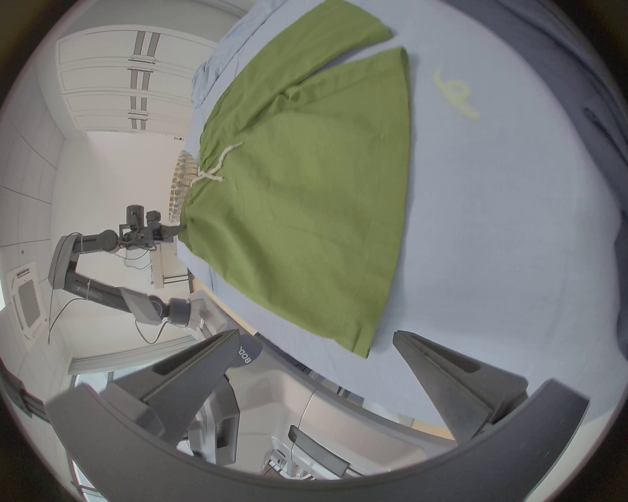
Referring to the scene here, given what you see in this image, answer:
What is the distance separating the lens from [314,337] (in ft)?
0.53

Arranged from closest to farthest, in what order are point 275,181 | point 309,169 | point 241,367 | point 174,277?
point 309,169 < point 275,181 < point 241,367 < point 174,277

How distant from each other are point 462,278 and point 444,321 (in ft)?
0.09

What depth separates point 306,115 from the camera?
0.15 meters

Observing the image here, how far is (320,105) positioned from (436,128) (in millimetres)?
110

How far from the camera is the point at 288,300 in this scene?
0.16 m

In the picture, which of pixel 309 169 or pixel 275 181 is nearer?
pixel 309 169

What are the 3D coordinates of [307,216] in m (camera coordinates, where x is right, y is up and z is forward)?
(-0.005, 0.030, 0.149)

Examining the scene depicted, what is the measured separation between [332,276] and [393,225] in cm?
6.0

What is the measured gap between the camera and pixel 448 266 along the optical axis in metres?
0.08

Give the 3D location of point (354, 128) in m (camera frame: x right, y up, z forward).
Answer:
(0.032, 0.096, 0.113)

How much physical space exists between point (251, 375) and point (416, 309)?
0.727 feet

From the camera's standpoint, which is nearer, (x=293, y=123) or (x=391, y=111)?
(x=391, y=111)

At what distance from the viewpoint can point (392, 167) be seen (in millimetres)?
99

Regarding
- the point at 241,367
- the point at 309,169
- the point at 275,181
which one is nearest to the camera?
the point at 309,169

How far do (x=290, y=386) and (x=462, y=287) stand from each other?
0.21 meters

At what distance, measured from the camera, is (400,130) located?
0.299ft

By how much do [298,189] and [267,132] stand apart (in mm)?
112

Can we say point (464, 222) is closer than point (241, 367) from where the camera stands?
Yes

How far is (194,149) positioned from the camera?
1.946ft

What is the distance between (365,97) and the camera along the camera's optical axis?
0.10 metres

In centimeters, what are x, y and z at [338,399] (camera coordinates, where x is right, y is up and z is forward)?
(2.8, -16.7, 15.3)

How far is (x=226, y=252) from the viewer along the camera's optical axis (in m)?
0.24
